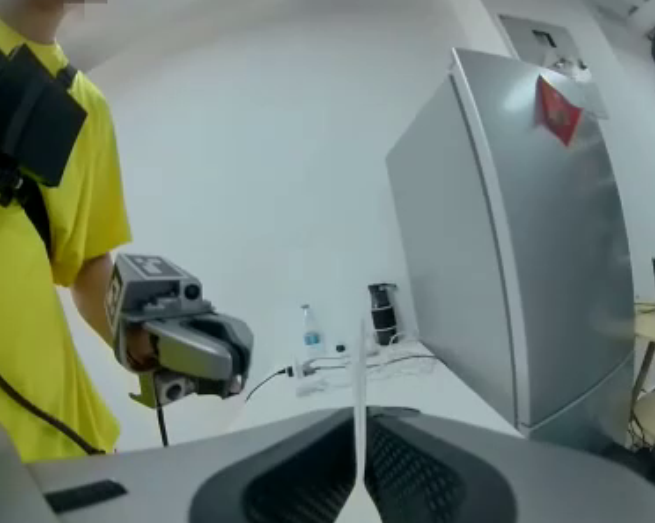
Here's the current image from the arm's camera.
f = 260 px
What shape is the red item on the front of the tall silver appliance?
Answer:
Roughly triangular
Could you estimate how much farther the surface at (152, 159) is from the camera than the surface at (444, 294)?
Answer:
0.439 m
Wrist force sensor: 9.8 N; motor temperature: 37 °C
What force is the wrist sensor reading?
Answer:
9.8 N
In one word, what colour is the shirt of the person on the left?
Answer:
Yellow
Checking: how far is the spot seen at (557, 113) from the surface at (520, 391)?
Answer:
0.648 m
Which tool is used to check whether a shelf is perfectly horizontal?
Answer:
A spirit level
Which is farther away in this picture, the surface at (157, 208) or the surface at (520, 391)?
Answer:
the surface at (157, 208)
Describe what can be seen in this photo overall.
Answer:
A person in a yellow shirt stands at the left of a white-walled room, with a grey gripper-like device at their hand. A tall silver refrigerator stands on the right, and a bottle, a dark cylindrical object and some cables are on a white surface near the wall. Part of a grey device with dark textured pads fills the bottom of the view.
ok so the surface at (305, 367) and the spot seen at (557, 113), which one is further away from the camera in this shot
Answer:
the surface at (305, 367)
